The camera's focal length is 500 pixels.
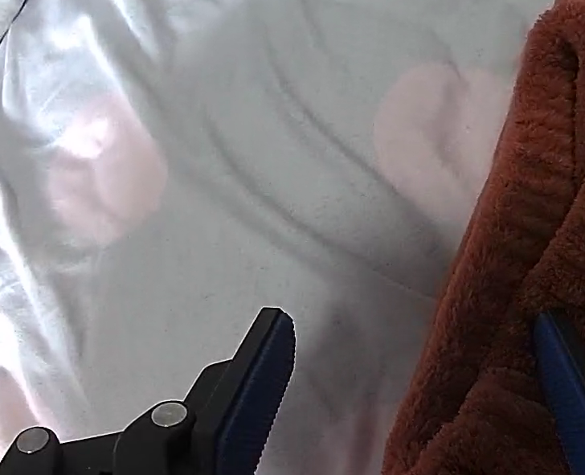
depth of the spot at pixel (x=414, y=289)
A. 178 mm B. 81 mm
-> A. 178 mm
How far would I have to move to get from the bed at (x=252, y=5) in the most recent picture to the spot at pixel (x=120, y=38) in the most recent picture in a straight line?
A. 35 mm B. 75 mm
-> B. 75 mm
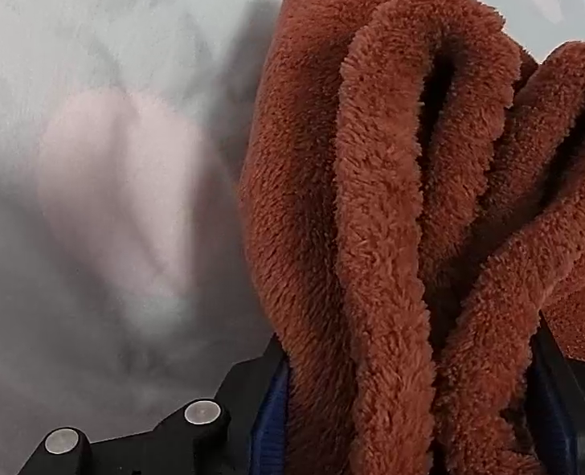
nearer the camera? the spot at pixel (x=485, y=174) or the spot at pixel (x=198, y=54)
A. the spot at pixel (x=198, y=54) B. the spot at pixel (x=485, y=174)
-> B. the spot at pixel (x=485, y=174)
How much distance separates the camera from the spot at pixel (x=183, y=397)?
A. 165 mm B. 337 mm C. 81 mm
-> A. 165 mm
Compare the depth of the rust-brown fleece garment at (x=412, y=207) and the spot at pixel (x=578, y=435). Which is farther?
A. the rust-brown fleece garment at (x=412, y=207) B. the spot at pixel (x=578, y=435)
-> A. the rust-brown fleece garment at (x=412, y=207)
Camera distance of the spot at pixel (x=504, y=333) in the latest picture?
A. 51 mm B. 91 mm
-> B. 91 mm
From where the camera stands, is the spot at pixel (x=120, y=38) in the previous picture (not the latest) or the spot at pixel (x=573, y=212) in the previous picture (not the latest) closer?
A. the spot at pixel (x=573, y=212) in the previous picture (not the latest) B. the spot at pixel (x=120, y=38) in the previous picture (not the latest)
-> A. the spot at pixel (x=573, y=212) in the previous picture (not the latest)
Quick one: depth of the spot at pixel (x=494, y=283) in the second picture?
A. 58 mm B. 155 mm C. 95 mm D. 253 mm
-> C. 95 mm
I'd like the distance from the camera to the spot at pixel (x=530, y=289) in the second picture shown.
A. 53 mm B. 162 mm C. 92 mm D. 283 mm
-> C. 92 mm
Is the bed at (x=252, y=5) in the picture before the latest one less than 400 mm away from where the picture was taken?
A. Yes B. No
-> A. Yes
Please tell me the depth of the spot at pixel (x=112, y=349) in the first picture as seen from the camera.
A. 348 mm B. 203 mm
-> B. 203 mm
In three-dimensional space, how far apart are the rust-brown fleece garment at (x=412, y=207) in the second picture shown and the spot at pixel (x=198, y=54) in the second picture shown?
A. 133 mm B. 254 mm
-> A. 133 mm
